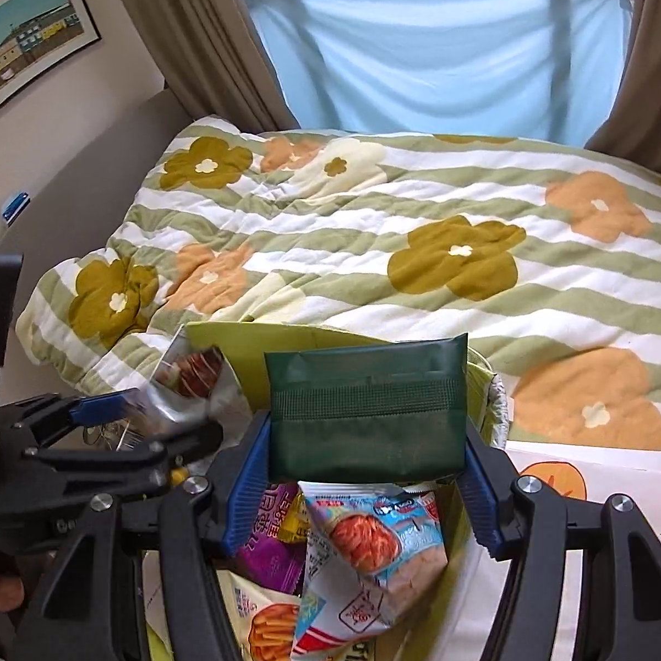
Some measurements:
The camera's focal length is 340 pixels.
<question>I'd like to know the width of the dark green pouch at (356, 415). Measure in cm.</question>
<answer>4.4cm</answer>
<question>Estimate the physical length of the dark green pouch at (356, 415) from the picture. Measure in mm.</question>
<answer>64mm</answer>
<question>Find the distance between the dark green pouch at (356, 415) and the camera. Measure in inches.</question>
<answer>4.1in</answer>
